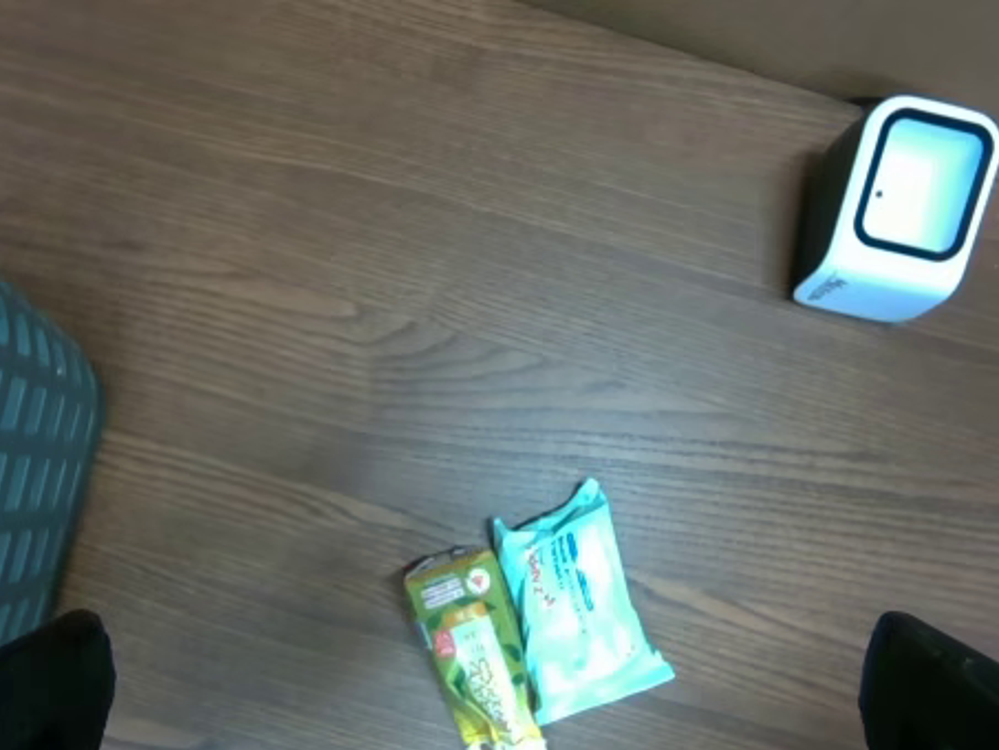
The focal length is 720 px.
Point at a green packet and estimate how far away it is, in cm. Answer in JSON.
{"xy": [455, 583], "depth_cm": 41.5}
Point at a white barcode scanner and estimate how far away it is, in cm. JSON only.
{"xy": [896, 197], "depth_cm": 44.1}
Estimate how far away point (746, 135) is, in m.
0.52
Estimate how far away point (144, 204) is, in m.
0.48
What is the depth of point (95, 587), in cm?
43.8
